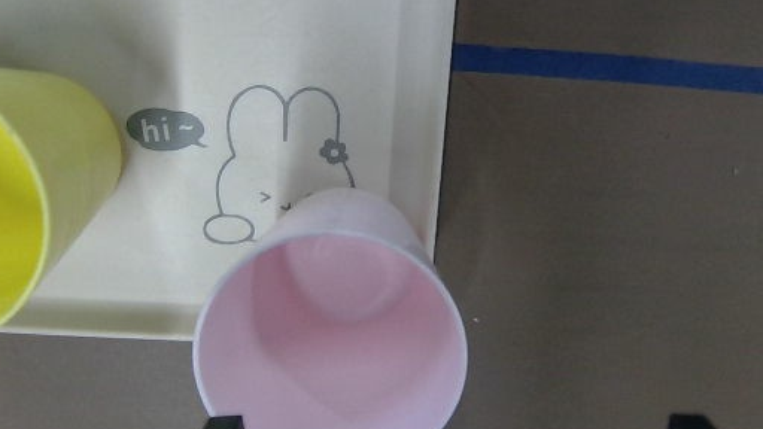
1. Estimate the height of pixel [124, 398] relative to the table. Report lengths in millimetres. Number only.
0
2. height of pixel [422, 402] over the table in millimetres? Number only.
71
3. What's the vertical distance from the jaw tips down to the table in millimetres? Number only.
121
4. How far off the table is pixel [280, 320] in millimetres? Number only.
23
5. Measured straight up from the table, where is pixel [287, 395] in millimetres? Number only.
56
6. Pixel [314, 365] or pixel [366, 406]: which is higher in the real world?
pixel [366, 406]
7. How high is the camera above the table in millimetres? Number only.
261
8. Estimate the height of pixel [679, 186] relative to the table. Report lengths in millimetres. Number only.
0
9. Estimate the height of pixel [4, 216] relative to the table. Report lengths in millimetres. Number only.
19
